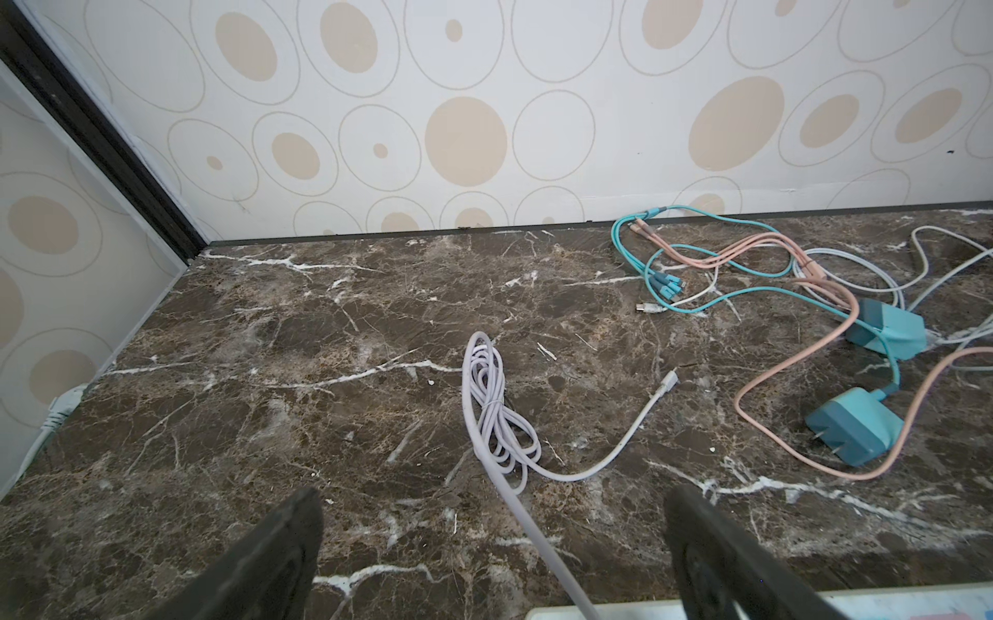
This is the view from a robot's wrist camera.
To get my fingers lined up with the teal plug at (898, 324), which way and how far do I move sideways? Right 15 in
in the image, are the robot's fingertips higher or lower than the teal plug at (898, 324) Lower
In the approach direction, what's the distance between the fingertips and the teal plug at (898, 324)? Approx. 8 in
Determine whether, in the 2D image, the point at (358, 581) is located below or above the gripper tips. Below
